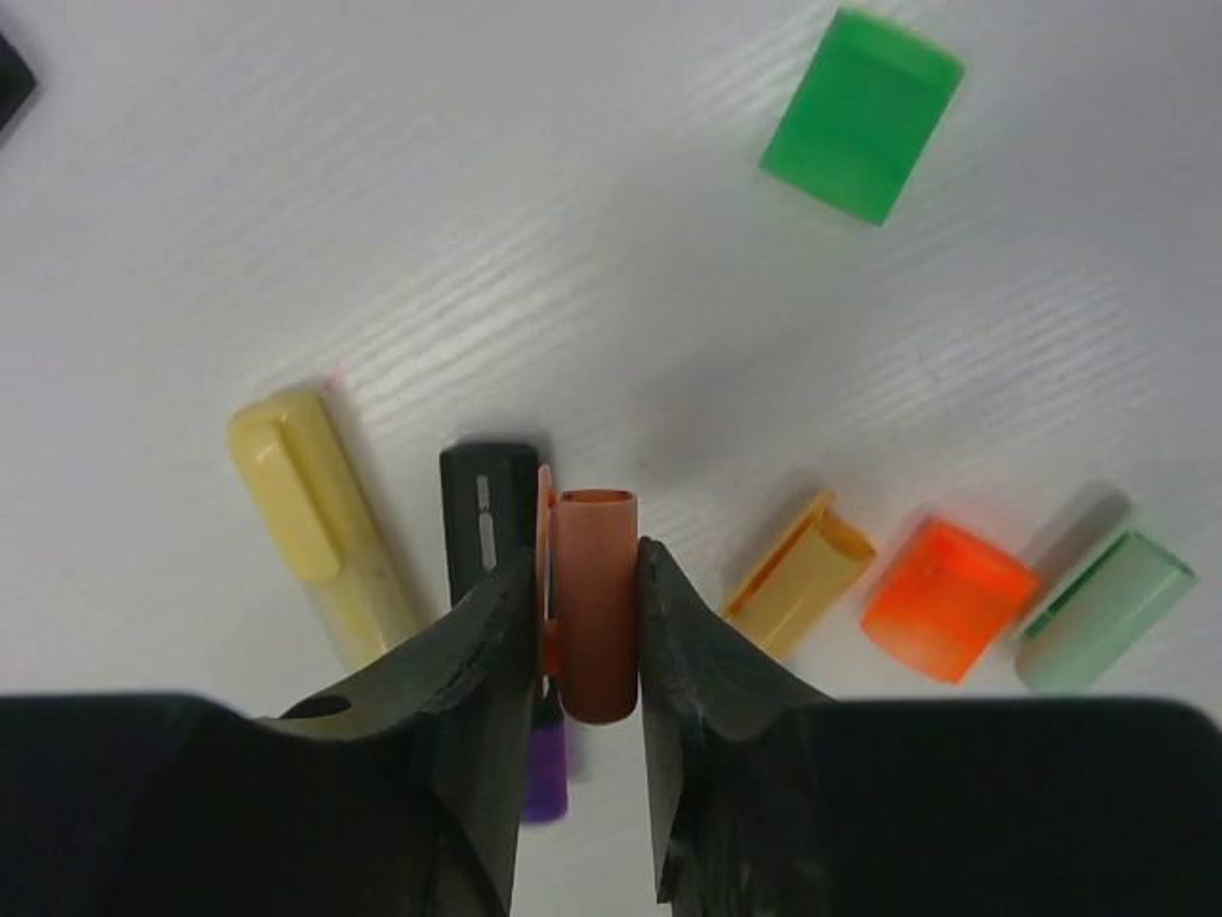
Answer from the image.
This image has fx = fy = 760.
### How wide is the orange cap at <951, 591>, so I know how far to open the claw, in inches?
About 1.0 inches

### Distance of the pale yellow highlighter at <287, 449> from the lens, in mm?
About 174 millimetres

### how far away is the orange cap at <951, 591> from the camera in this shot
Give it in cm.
About 16.5 centimetres

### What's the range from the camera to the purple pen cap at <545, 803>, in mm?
About 200 millimetres

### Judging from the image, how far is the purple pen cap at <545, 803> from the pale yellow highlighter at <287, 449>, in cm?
About 11.3 centimetres

